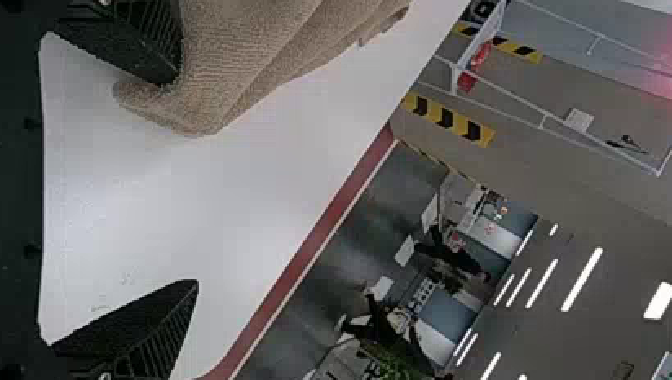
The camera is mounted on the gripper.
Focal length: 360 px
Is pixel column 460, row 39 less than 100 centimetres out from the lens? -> no
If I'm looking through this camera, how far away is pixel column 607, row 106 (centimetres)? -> 202 centimetres
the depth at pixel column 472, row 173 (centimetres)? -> 276 centimetres
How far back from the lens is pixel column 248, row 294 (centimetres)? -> 56 centimetres
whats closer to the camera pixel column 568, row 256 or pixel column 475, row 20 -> pixel column 475, row 20
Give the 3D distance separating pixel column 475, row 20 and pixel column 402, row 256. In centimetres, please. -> 563 centimetres
